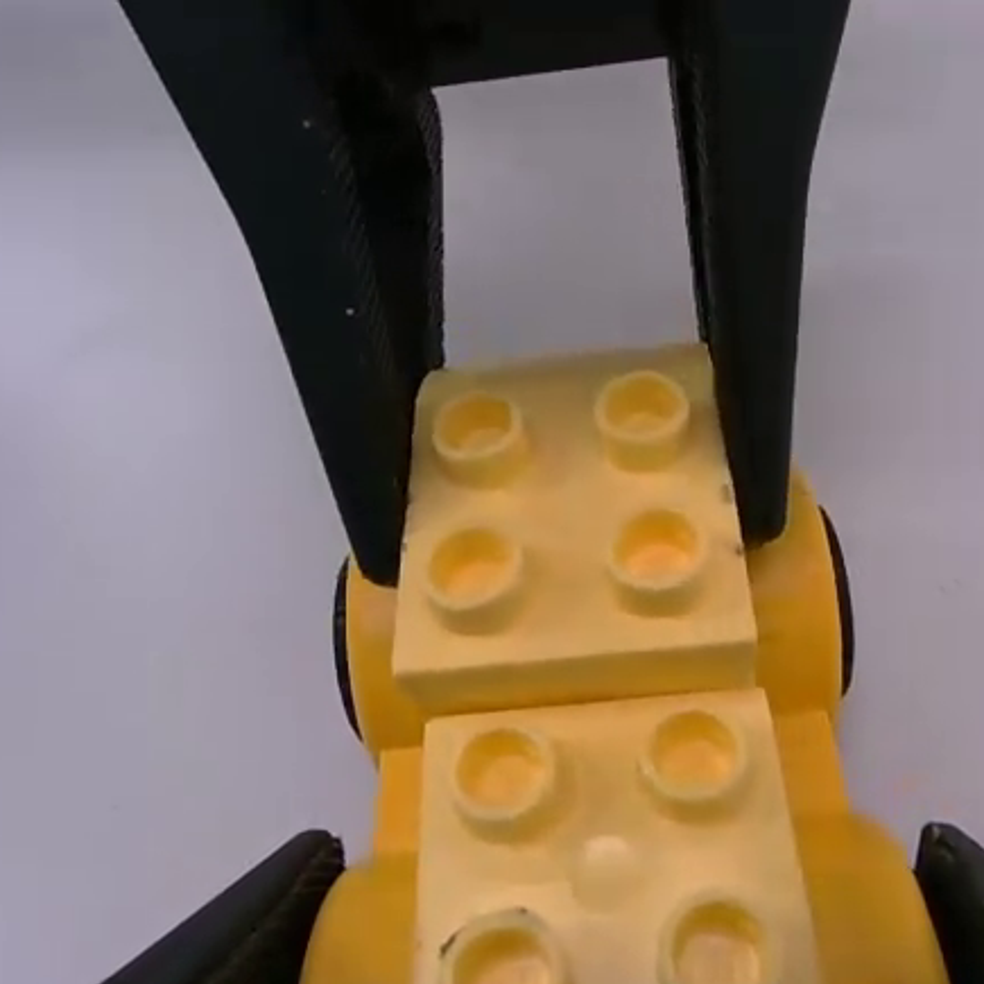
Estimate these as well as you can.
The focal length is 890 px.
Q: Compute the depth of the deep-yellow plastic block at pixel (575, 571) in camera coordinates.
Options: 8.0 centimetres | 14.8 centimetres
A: 8.0 centimetres
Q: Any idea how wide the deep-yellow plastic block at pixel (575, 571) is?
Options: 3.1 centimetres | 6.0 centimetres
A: 3.1 centimetres
